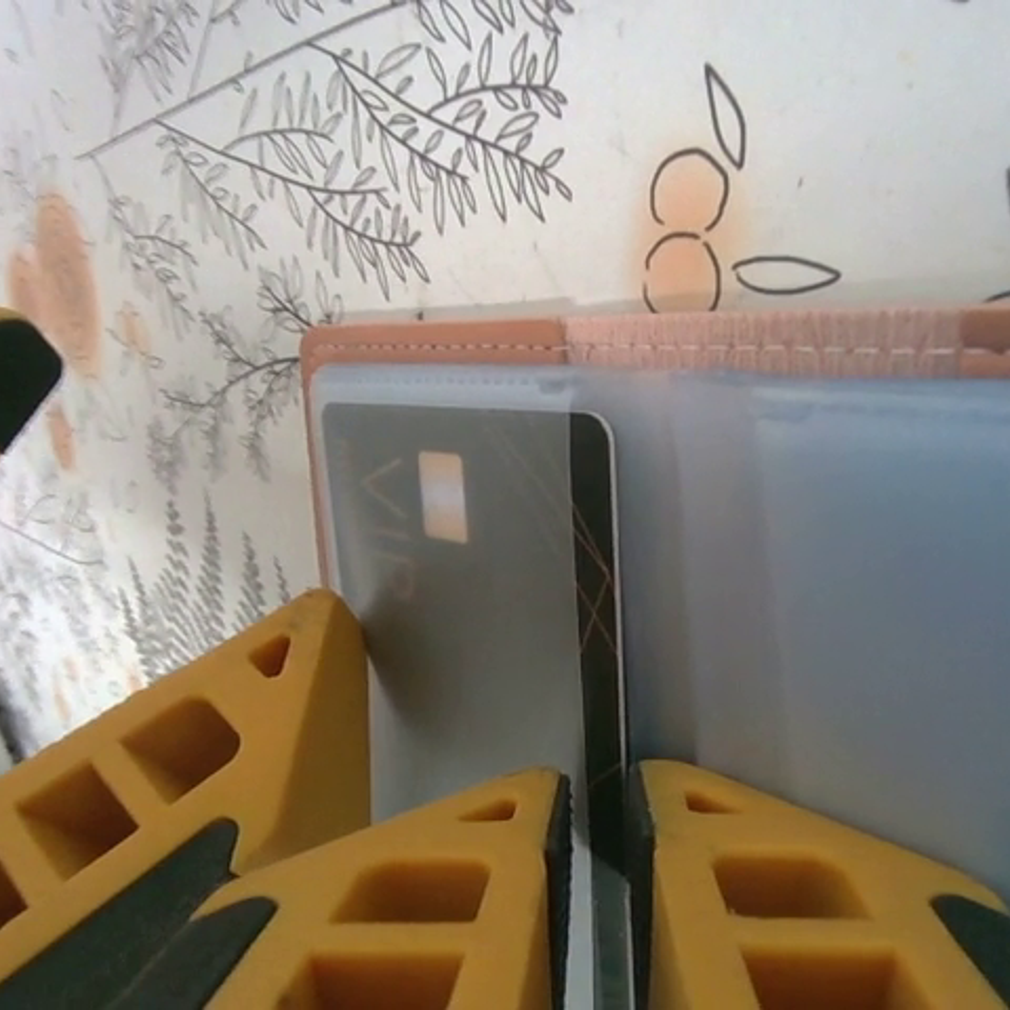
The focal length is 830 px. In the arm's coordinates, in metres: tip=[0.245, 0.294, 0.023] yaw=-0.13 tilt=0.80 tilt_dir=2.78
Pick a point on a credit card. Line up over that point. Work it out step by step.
Credit card: pixel (468, 611)
Going straight down, the gripper lands at: (612, 797)
Error right in the picture ≈ -0.024 m
Error up in the picture ≈ 0.016 m
Picture right, in the arm's axes = (cos(yaw), sin(yaw)) = (cos(-0.13), sin(-0.13)) = (0.992, -0.130)
Picture up, in the arm's axes = (-sin(yaw), cos(yaw)) = (0.130, 0.992)
Move = error right * picture right + error up * picture up = -0.024 * (0.992, -0.130) + 0.016 * (0.130, 0.992) = (-0.022, 0.019) m
New position = tip + move = (0.245, 0.294) + (-0.022, 0.019) = (0.223, 0.313) m
Length of the move = sqrt((-0.022)^2 + 0.019^2) = 0.029 m
Lined up before moving (within 0.02 m)? 0.029 >= 0.02, so no
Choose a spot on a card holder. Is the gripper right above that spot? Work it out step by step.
Card holder: pixel (762, 337)
Going straight down, the gripper lands at: (612, 797)
Error right in the picture ≈ 0.014 m
Error up in the picture ≈ 0.052 m
Picture right, in the arm's axes = (cos(yaw), sin(yaw)) = (cos(-0.13), sin(-0.13)) = (0.992, -0.130)
Picture up, in the arm's axes = (-sin(yaw), cos(yaw)) = (0.130, 0.992)
Move = error right * picture right + error up * picture up = 0.014 * (0.992, -0.130) + 0.052 * (0.130, 0.992) = (0.021, 0.050) m
New position = tip + move = (0.245, 0.294) + (0.021, 0.050) = (0.266, 0.344) m
Length of the move = sqrt(0.021^2 + 0.050^2) = 0.054 m
Lined up (within 0.02 m)? 0.054 >= 0.02, so no
